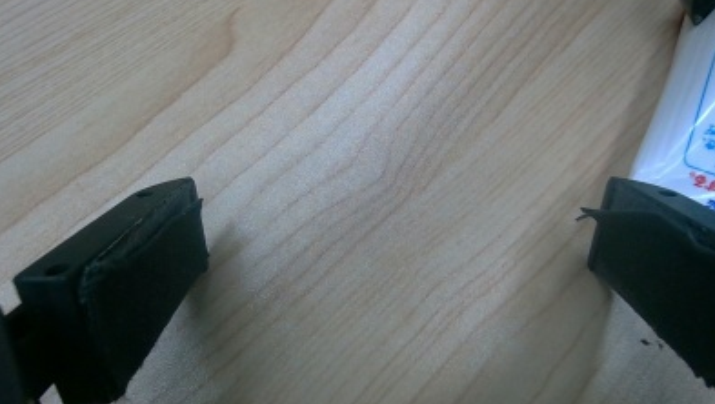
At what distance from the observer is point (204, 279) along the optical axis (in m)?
0.097

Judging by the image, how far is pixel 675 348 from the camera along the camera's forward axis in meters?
0.067

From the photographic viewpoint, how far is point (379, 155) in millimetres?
108

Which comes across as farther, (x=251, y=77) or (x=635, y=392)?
(x=251, y=77)

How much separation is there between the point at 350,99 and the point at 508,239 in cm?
5.8

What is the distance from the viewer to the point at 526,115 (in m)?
0.112

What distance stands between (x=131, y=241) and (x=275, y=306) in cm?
3.9

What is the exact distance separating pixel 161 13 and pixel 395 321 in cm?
12.1

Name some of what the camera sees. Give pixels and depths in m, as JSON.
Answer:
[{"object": "tube", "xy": [708, 117], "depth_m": 0.090}]

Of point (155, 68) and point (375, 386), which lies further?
point (155, 68)

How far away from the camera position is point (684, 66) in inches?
4.01

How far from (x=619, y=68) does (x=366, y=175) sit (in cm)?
8.5

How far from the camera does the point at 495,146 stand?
108 millimetres

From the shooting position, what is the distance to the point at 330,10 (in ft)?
0.419

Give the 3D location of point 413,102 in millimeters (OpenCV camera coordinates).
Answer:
(16, -29, 114)

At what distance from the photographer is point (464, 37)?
123mm

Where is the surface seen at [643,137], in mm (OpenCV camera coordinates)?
(81, -18, 108)
